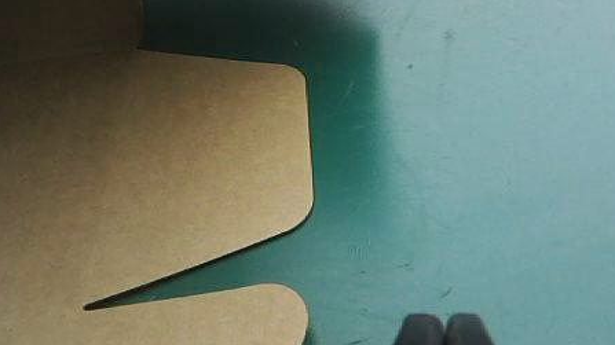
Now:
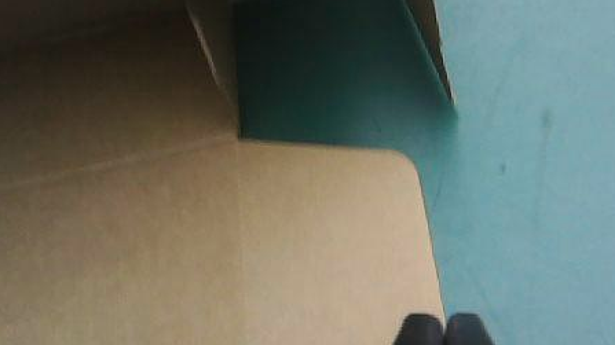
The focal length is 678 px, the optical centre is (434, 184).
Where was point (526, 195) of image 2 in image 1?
[432, 85]
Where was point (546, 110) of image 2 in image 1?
[449, 30]
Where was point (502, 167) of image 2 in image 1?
[411, 66]
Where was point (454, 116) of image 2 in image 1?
[365, 35]
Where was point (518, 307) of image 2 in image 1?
[425, 160]
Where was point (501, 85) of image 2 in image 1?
[409, 16]
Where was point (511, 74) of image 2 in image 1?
[417, 9]
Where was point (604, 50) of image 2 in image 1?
out of view
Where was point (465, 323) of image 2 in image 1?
on the gripper
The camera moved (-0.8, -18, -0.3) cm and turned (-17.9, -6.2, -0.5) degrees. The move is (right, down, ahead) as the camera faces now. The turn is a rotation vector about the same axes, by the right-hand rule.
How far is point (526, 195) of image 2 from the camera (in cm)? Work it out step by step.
Same point in image 1: (432, 85)
Lens distortion: small
With the camera's turn undone = (432, 85) rotated by (17.9, 6.2, 0.5) degrees = (512, -151)
Shift in y = -151 - 195 = -346 px
Pixels from centre = -151 - 184 = -335 px
Depth = (focal length * move down - pixels from centre * move ahead) / shift = (678 * (-18) - (-335) * (-0.3)) / (-346) = (-12204 - 100.5) / (-346) = -12304.5 / (-346) = 35.6 cm
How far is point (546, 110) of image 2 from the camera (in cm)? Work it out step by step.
Same point in image 1: (449, 30)
Lens distortion: small
With the camera's turn undone = (449, 30) rotated by (17.9, 6.2, 0.5) degrees = (533, -221)
Shift in y = -221 - 110 = -331 px
Pixels from centre = -221 - 184 = -405 px
Depth = (focal length * move down - pixels from centre * move ahead) / shift = (678 * (-18) - (-405) * (-0.3)) / (-331) = (-12204 - 121.5) / (-331) = -12325.5 / (-331) = 37.2 cm
